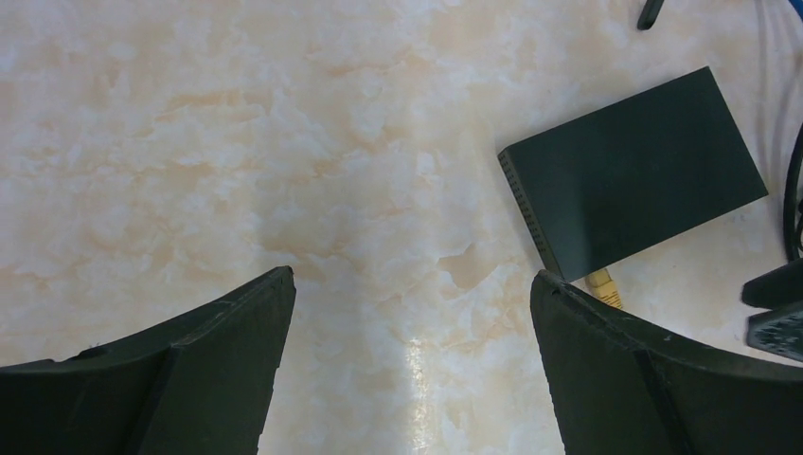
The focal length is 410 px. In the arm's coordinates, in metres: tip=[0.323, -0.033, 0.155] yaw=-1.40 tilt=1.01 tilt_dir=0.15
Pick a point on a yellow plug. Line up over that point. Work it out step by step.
Yellow plug: at (606, 289)
Where the gripper would land: (400, 283)
Gap right in the picture ≈ 0.139 m
Gap up in the picture ≈ -0.005 m
Picture right, in the arm's axes = (cos(yaw), sin(yaw)) = (cos(-1.40), sin(-1.40)) = (0.170, -0.985)
Picture up, in the arm's axes = (-sin(yaw), cos(yaw)) = (0.985, 0.170)
Move = gap right * picture right + gap up * picture up = 0.139 * (0.170, -0.985) + (-0.005) * (0.985, 0.170) = (0.019, -0.138) m
Target = tip + move = (0.323, -0.033) + (0.019, -0.138) = (0.342, -0.171) m
Length of the move = sqrt(0.019^2 + (-0.138)^2) = 0.139 m
Already lined up (within 0.02 m)? 0.139 >= 0.02, so no
